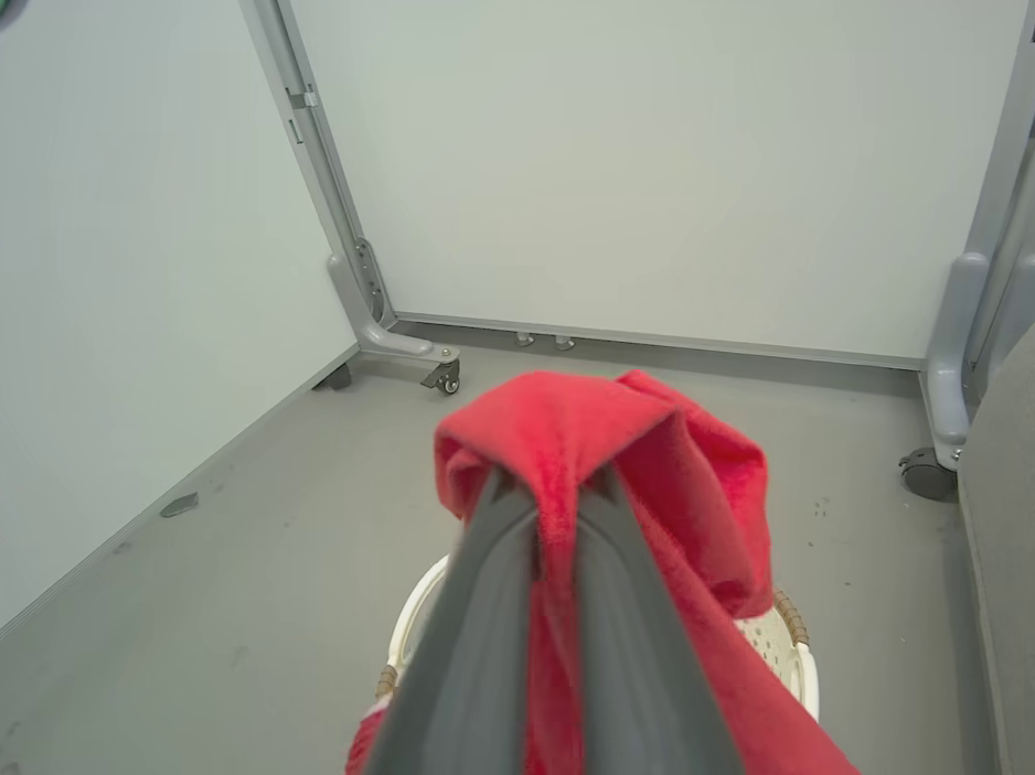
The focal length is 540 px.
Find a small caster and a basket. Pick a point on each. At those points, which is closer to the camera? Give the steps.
Small caster: pixel (928, 479), depth: about 63.5 cm
Basket: pixel (777, 633), depth: about 40.9 cm
Compare the depths: 40.9 < 63.5
Closer: basket
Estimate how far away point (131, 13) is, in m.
0.612
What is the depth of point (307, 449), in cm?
92.4
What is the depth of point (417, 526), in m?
0.738
